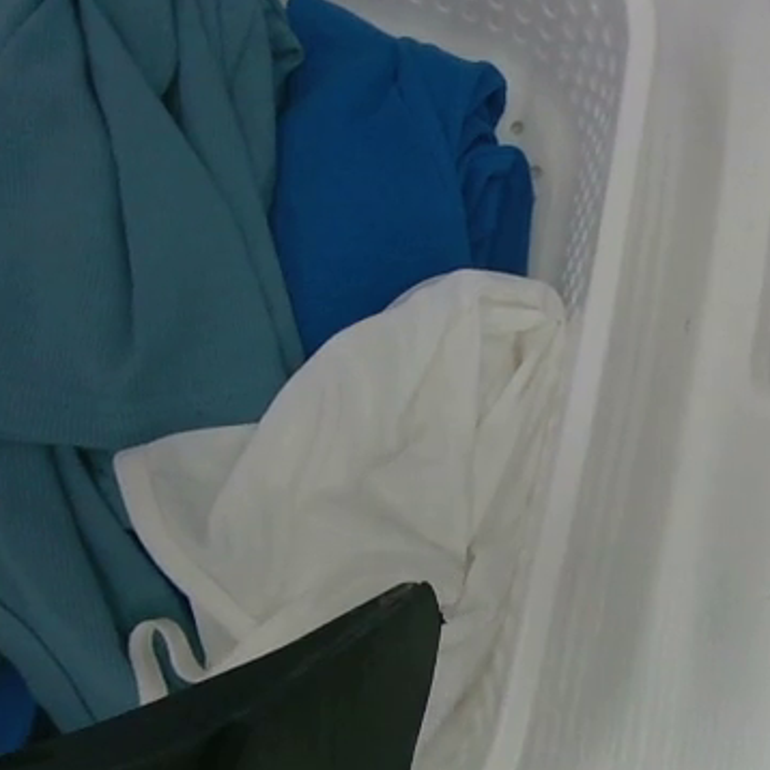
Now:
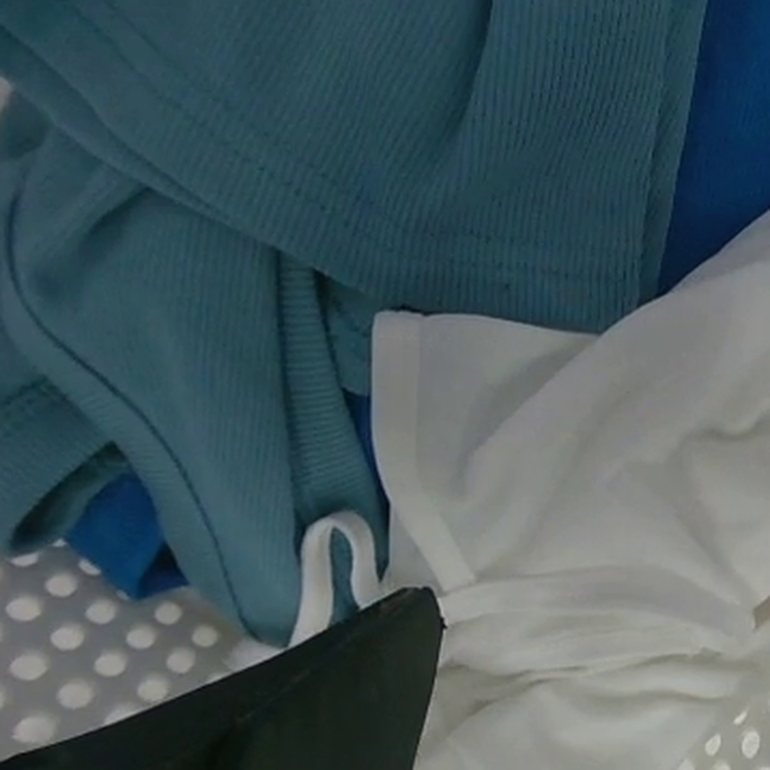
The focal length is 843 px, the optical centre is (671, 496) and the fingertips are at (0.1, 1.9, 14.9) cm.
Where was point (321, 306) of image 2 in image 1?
[90, 475]
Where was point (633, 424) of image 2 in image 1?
[315, 469]
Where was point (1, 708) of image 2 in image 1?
out of view
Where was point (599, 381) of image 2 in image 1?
[278, 450]
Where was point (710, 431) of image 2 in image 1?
[373, 457]
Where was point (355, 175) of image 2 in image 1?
[77, 380]
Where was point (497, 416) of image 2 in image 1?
[219, 493]
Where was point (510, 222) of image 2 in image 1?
[187, 375]
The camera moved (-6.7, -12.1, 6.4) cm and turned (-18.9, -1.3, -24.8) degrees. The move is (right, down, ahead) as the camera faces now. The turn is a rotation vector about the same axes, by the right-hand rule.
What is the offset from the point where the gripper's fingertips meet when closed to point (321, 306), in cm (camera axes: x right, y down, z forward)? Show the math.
Match in image 1: (90, 475)
Lens distortion: small
Corrected for the turn = (90, 475) rotated by (18.9, 1.3, 24.8) degrees = (183, -78)
Shift in y = -78 - 306 = -384 px
Pixels from centre = -78 - 496 = -574 px
Depth = (focal length * move down - pixels from centre * move ahead) / shift = (843 * (-12.1) - (-574) * 6.4) / (-384) = (-10200.3 - (-3673.6)) / (-384) = -6526.7 / (-384) = 17.0 cm
Right of the camera = (x - centre x) * depth / focal length = (321 - 671) * 17.0 / 843 = -7.1 cm
Down from the camera = (y - centre y) * depth / focal length = (306 - 496) * 17.0 / 843 = -3.8 cm
From the fingertips = (right, down, depth) - fingertips = (-7.1, -3.8, 17.0) - (0.1, 1.9, 14.9) = (-7.2, -5.7, 2.1) cm
Between the fingers? no
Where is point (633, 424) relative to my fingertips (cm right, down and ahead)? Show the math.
Match in image 1: (315, 469)
Lens distortion: small
Corrected for the turn = (315, 469) rotated by (18.9, 1.3, 24.8) degrees = (414, 25)
Shift in y = 25 - 424 = -399 px
Pixels from centre = 25 - 496 = -471 px
Depth = (focal length * move down - pixels from centre * move ahead) / shift = (843 * (-12.1) - (-471) * 6.4) / (-399) = (-10200.3 - (-3014.4)) / (-399) = -7185.9 / (-399) = 18.0 cm
Right of the camera = (x - centre x) * depth / focal length = (633 - 671) * 18.0 / 843 = -0.8 cm
Down from the camera = (y - centre y) * depth / focal length = (424 - 496) * 18.0 / 843 = -1.5 cm
From the fingertips = (right, down, depth) - fingertips = (-0.8, -1.5, 18.0) - (0.1, 1.9, 14.9) = (-0.9, -3.4, 3.1) cm
Between the fingers? no
